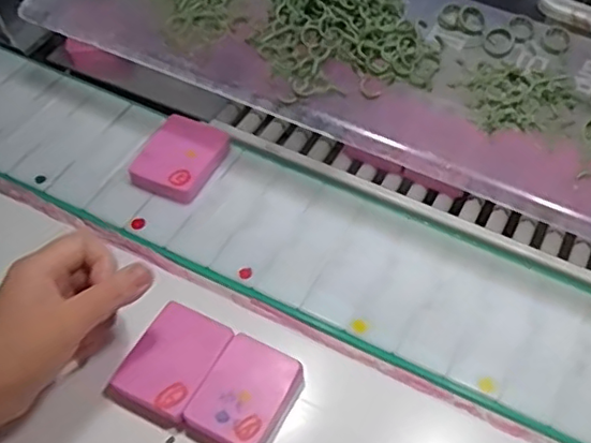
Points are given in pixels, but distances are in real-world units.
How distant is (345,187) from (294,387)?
0.611 ft

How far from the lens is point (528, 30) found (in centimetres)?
47.8

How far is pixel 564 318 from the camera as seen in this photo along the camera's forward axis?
1.465 ft

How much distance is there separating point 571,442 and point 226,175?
329 millimetres

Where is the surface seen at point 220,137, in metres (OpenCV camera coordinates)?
(-0.061, -0.069, 0.551)

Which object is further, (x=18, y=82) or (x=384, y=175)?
(x=18, y=82)

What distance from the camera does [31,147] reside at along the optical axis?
0.561m

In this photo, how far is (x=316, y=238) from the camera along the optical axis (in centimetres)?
49.8

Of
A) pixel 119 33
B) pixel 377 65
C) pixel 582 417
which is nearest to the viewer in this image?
pixel 582 417

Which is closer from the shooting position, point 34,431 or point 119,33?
point 34,431

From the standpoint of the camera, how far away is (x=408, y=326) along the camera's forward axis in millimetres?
446

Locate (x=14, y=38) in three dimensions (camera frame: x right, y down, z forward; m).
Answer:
(-0.266, -0.174, 0.654)

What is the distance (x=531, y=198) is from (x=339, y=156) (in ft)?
0.630

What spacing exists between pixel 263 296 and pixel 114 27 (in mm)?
234

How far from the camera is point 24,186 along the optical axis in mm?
541

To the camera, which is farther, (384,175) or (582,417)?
(384,175)

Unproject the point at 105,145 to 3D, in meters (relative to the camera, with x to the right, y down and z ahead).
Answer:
(-0.154, -0.061, 0.548)

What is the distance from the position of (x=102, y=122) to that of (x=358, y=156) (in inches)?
8.67

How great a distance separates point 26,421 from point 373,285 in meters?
0.249

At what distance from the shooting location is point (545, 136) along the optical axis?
1.374 feet

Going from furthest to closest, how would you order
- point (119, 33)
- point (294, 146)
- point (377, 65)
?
1. point (294, 146)
2. point (119, 33)
3. point (377, 65)

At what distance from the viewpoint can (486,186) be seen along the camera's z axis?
41.0 centimetres

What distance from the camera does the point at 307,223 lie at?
50.7cm
